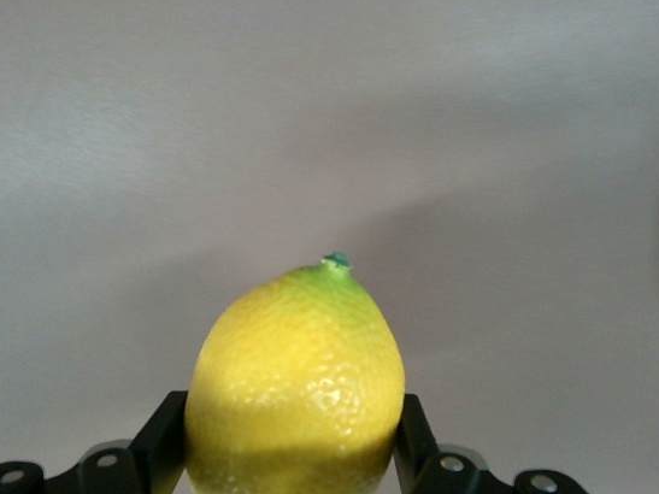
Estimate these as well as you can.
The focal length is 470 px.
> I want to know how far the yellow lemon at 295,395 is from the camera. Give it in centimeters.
About 12.4 centimeters.
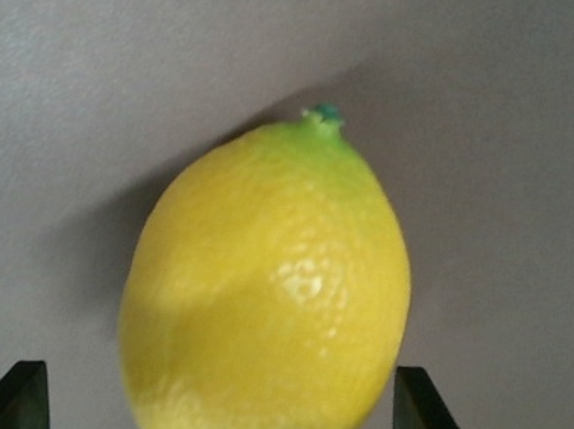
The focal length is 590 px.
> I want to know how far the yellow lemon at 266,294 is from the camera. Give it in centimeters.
About 12.4 centimeters.
